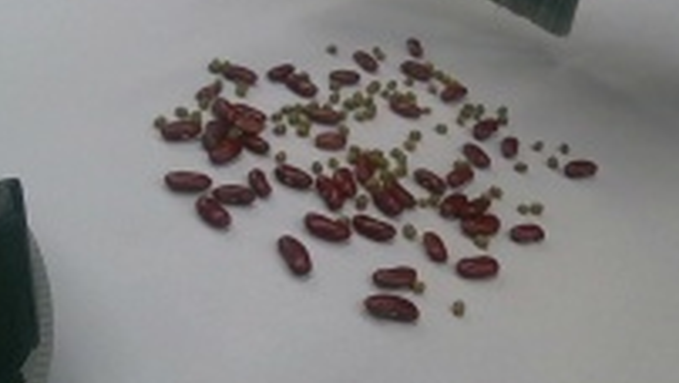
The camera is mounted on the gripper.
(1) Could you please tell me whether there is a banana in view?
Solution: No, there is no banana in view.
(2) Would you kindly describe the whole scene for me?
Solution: Many dark red, bean-shaped items and small round greenish ones are scattered together on a plain whitish surface. Dark greenish parts, probably the gripper's, show at the left edge and the top right. The picture is slightly blurry.
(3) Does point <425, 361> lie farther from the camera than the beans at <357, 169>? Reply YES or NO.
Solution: NO
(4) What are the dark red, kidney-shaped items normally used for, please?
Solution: They look like kidney beans, which are normally cooked and eaten as food.
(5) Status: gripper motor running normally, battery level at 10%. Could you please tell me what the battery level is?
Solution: The battery level is 10%.
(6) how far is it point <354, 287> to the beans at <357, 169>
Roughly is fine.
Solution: 6 centimeters
